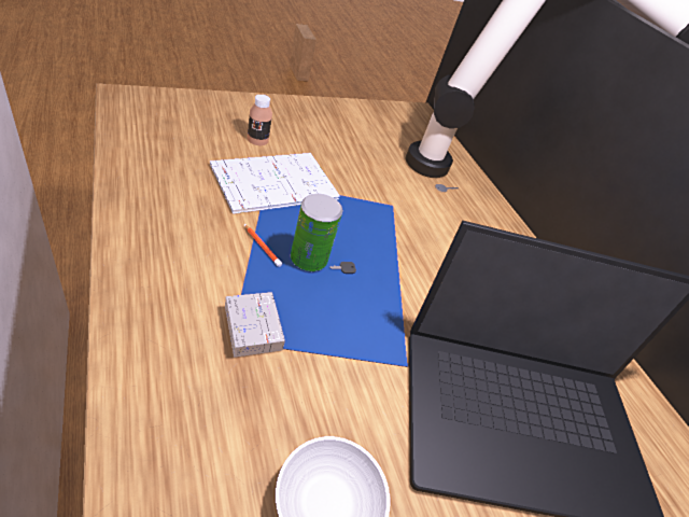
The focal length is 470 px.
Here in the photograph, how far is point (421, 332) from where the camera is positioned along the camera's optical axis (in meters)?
0.74

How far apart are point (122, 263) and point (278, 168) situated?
0.37 metres

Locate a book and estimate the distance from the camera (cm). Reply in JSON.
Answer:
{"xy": [270, 181], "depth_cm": 93.2}

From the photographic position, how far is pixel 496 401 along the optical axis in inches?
27.22

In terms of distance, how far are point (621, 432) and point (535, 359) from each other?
15.4 centimetres

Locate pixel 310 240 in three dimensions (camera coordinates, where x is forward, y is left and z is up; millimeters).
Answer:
(746, 53, 28)

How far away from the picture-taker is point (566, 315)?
700 millimetres

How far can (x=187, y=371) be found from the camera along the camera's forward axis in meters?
0.63

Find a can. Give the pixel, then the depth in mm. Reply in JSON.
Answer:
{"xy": [315, 232], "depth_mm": 732}

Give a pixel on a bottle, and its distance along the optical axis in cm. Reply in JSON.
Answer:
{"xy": [259, 121], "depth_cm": 98.5}

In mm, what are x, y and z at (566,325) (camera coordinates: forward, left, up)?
(713, -335, -101)

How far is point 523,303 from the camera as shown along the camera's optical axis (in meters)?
0.69

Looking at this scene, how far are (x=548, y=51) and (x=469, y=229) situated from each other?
56.7cm

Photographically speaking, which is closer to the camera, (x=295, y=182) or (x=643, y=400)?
(x=643, y=400)

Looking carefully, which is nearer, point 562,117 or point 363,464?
point 363,464

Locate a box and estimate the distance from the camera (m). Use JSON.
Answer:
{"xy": [253, 324], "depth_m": 0.669}

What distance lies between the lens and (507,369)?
73.8 centimetres

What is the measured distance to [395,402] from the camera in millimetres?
667

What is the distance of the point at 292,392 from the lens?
641mm

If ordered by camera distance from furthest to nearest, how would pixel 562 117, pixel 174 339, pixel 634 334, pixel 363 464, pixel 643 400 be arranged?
pixel 562 117
pixel 643 400
pixel 634 334
pixel 174 339
pixel 363 464

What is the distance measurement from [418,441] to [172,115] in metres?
0.83
